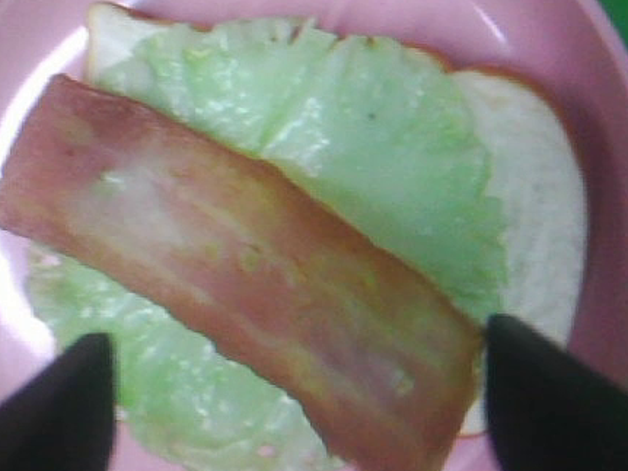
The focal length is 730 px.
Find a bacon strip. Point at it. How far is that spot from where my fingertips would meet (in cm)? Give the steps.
Where the fingertips would meet: at (288, 376), depth ≈ 12.0 cm
Bacon strip: at (194, 223), depth ≈ 17.8 cm
Forward = object depth − fingertip depth = 17.8 − 12.0 = 5.8 cm
Right of the fingertips ≈ -2.3 cm
Down from the fingertips ≈ -2.2 cm
Straight-line distance = √(forward² + right² + down²) = √(5.8² + (-2.3)² + (-2.2)²) = 6.6 cm
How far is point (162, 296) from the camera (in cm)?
17.8
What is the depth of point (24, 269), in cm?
20.4
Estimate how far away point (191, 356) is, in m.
0.187
